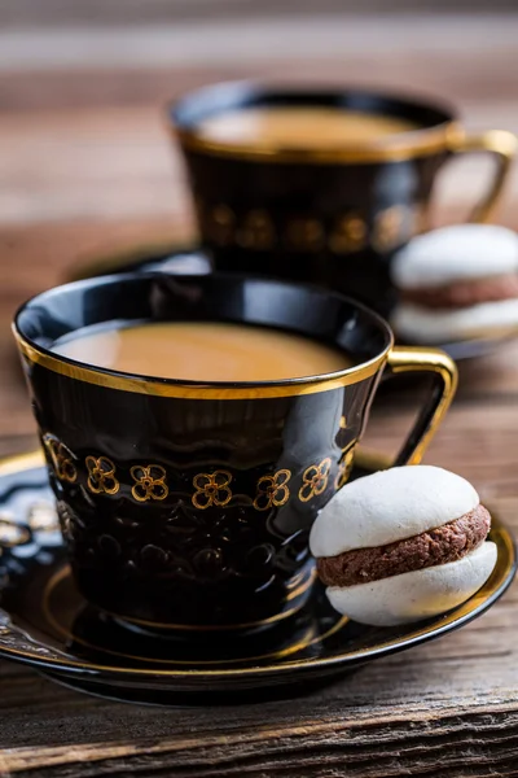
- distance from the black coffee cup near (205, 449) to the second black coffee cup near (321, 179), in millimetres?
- Approximately 236 mm
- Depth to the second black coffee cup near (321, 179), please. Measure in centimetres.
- Approximately 65.6 cm
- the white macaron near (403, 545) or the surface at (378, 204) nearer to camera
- The white macaron near (403, 545)
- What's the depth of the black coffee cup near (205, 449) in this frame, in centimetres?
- Approximately 43.7 cm
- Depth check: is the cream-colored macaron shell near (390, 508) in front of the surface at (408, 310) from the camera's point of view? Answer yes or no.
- Yes
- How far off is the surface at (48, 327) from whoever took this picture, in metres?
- Approximately 0.476 m
